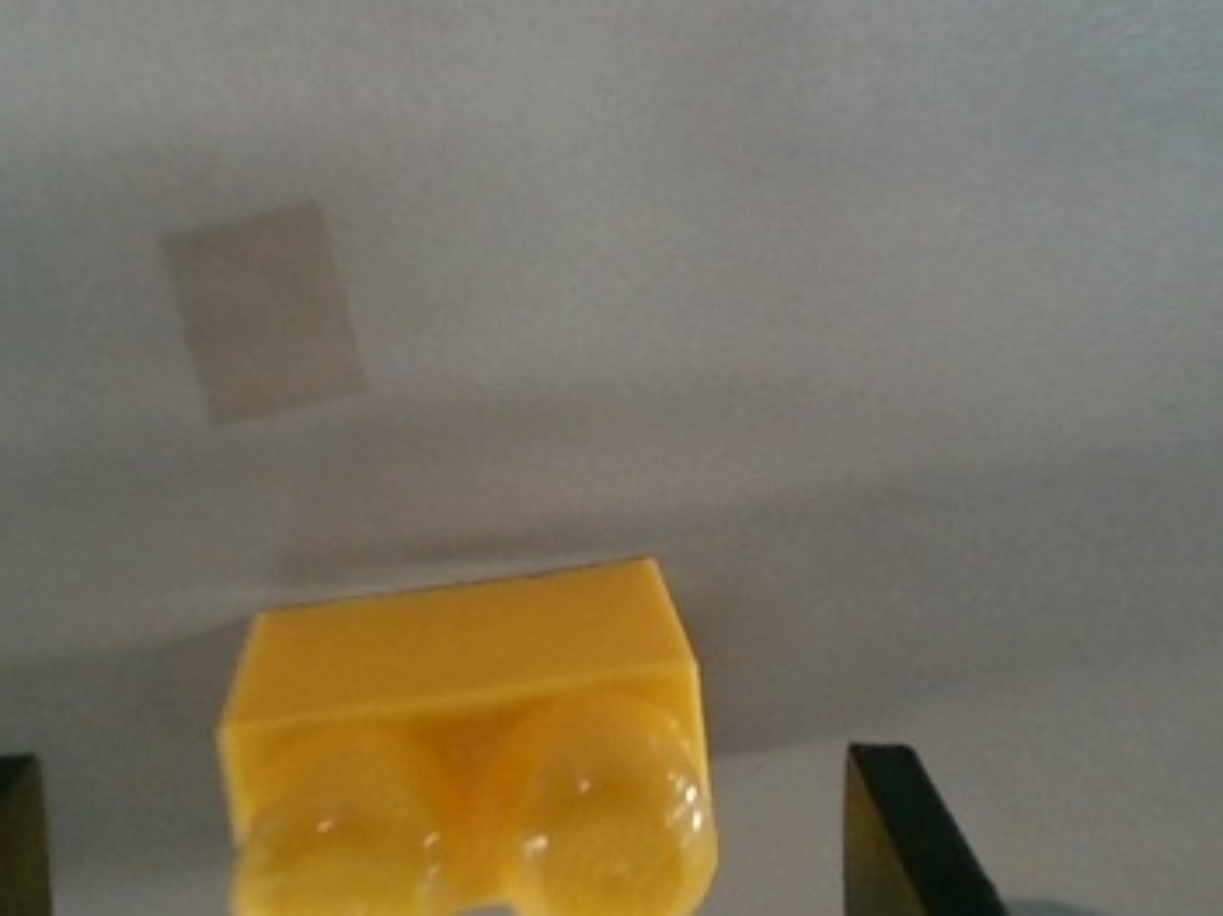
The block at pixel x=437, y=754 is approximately 6.0 cm in width.
